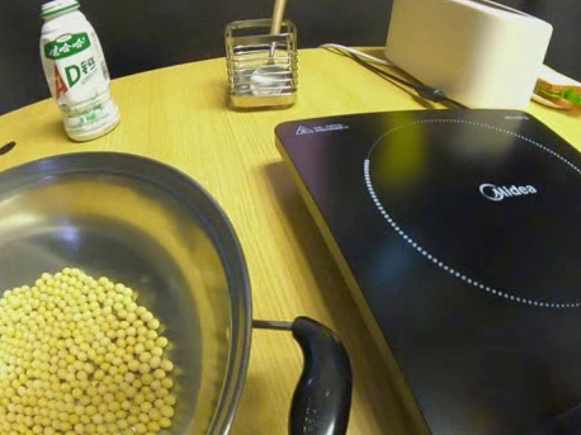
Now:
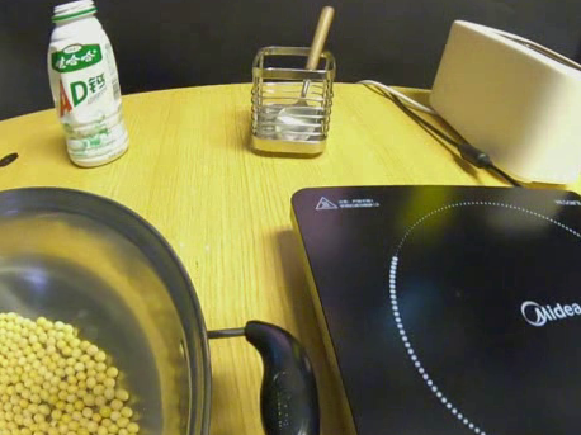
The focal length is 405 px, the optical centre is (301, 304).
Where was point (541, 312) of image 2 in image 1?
[498, 191]
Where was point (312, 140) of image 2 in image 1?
[285, 92]
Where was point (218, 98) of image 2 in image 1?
[194, 72]
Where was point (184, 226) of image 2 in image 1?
[184, 172]
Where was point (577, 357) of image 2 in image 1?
[537, 223]
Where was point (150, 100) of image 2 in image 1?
[131, 81]
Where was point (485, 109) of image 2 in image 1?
[433, 54]
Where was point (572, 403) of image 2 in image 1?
[540, 256]
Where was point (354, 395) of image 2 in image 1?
[351, 255]
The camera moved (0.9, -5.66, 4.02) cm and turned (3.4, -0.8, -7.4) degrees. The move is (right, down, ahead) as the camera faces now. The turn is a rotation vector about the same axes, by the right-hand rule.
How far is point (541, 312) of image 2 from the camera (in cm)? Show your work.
Match in image 1: (498, 191)
Lens distortion: too large to triangulate
Depth: about 19.5 cm
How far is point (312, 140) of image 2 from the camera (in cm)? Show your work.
Match in image 1: (285, 92)
Lens distortion: too large to triangulate
Depth: about 35.7 cm
